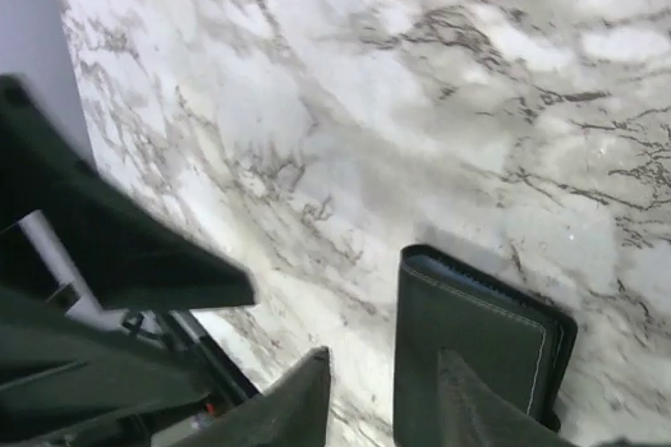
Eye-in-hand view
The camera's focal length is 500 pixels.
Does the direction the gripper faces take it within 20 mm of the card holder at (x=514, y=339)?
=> no
